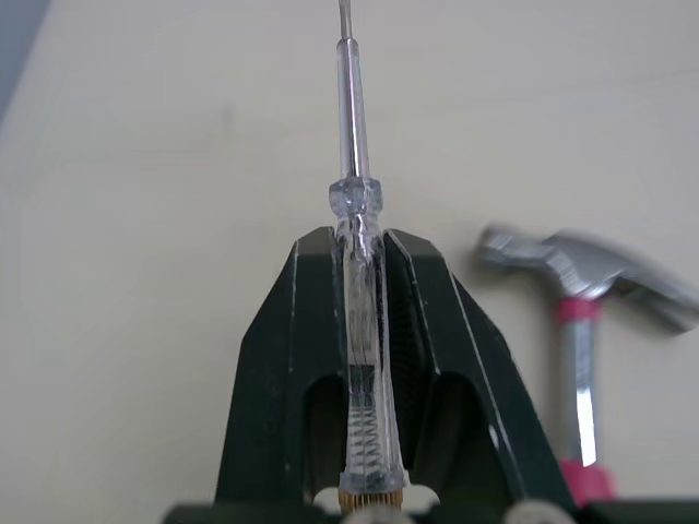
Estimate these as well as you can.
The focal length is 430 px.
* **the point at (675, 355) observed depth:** 139 mm
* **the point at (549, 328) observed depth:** 150 mm
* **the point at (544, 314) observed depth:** 153 mm
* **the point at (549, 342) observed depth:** 147 mm
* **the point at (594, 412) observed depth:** 131 mm
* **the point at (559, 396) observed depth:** 136 mm
